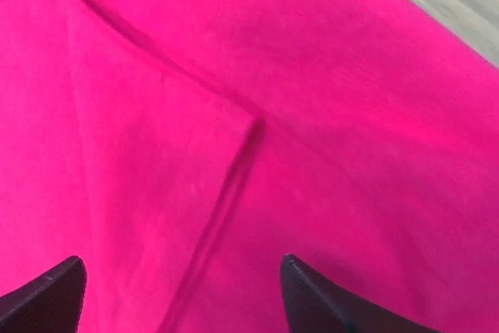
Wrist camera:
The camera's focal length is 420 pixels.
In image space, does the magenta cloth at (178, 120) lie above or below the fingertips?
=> above
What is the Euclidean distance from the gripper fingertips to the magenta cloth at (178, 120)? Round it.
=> 7cm
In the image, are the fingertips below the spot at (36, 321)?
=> no
